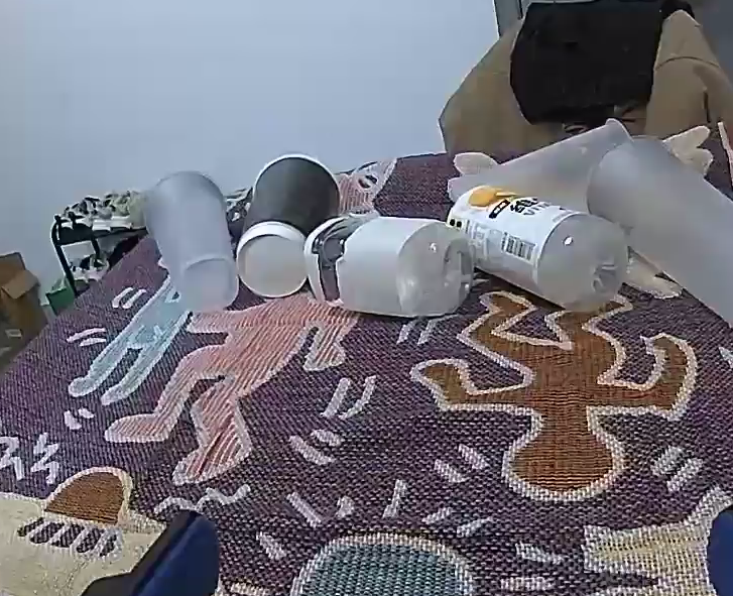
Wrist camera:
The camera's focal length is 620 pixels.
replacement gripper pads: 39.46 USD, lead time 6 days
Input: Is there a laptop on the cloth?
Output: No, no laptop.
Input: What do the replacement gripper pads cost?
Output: They cost 39.46 USD.
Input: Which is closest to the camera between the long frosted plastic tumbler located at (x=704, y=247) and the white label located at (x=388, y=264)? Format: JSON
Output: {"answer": "long frosted plastic tumbler"}
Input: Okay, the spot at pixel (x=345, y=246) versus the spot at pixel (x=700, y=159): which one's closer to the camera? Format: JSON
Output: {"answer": "spot at pixel (x=345, y=246)"}
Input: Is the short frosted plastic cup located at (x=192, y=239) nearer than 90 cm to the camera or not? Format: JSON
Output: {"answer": true}
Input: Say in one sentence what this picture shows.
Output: Several plastic cups and bottles are lying on a patterned woven cloth, with a pale wall and a tan chair-like shape behind them.
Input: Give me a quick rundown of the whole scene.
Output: A purple woven cloth with cartoon-like figures covers the surface, and a row of cups and bottles lies across its far side. Behind it are a plain pale wall, a rack with shoes on the left and something tan with a black item over it on the right. Two dark blue gripper tips poke in at the bottom.
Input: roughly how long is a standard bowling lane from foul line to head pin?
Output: About 60 feet (18.3 m)
